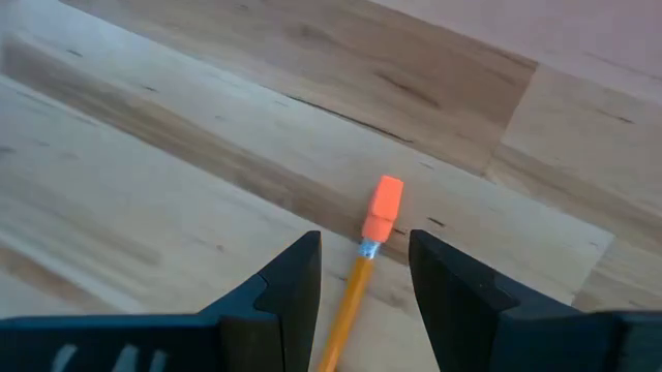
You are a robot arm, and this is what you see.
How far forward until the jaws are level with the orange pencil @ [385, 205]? 21mm
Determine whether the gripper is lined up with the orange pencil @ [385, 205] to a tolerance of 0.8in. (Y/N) Y
